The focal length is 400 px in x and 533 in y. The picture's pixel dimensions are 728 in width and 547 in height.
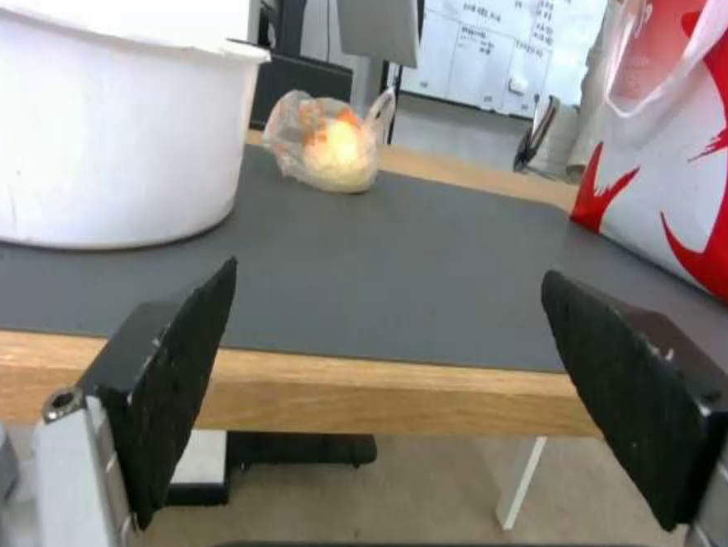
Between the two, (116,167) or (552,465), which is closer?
(116,167)

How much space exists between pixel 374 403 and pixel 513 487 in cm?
112.4

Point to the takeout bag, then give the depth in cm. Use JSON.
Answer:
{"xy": [687, 151], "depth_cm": 40.3}

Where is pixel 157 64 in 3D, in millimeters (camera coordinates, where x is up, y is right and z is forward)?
(77, -101, 194)

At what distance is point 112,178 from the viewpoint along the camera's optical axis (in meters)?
0.204

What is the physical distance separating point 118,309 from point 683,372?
0.690 ft

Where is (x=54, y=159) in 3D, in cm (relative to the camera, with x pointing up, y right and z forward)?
(4.1, -15.0, 19.0)

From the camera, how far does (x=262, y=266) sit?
0.256 metres

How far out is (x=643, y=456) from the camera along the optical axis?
8.7 cm

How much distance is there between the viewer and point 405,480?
1.236 metres

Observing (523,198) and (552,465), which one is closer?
(523,198)

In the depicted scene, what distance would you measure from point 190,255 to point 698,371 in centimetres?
24.1

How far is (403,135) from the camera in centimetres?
307.1

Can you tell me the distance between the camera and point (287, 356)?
19.1cm

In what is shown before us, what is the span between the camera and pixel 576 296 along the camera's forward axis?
0.366ft

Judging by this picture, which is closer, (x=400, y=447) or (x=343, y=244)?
(x=343, y=244)

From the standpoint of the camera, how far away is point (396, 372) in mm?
199

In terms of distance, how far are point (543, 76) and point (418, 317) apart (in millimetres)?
3301
